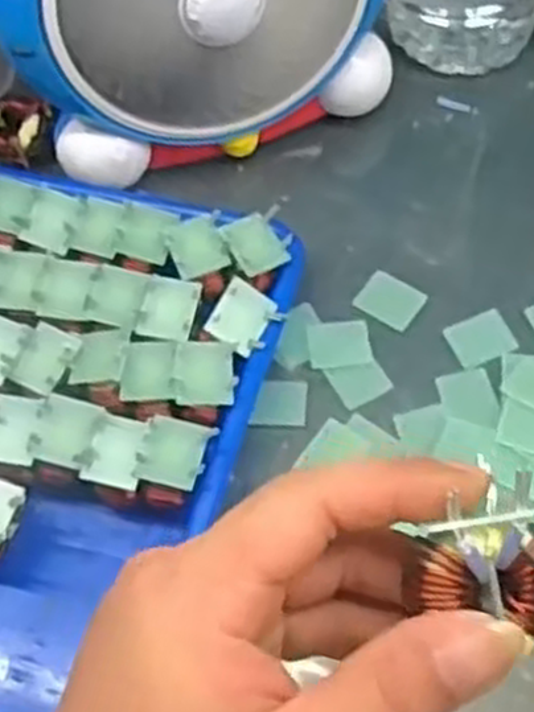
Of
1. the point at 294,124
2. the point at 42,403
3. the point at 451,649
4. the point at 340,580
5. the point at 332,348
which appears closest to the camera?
the point at 451,649

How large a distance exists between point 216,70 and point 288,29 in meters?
0.050

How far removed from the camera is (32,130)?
0.665 metres

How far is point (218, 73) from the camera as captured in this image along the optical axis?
2.005 feet

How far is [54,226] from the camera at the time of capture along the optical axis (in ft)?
1.961

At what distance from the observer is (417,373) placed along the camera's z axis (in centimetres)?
58.2

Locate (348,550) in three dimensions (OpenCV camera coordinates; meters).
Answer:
(0.022, 0.052, 0.278)

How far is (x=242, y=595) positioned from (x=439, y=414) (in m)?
0.332

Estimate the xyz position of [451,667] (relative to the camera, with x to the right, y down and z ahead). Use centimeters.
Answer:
(4.5, 7.5, 24.8)

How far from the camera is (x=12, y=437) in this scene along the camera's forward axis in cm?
53.6

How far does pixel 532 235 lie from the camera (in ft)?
2.044

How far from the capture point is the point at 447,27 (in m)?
0.706

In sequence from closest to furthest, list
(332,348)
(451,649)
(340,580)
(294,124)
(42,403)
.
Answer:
(451,649), (340,580), (42,403), (332,348), (294,124)

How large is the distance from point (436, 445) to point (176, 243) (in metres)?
0.185

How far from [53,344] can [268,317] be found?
0.116 meters

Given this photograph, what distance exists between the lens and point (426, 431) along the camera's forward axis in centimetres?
56.0

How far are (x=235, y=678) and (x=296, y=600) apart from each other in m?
0.038

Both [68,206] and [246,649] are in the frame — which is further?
[68,206]

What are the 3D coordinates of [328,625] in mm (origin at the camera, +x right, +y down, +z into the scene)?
(18, 77, 293)

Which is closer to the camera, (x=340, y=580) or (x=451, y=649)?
(x=451, y=649)

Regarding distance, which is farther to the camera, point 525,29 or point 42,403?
point 525,29

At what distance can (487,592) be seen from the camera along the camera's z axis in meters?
0.267

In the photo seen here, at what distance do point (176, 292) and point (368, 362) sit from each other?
116mm
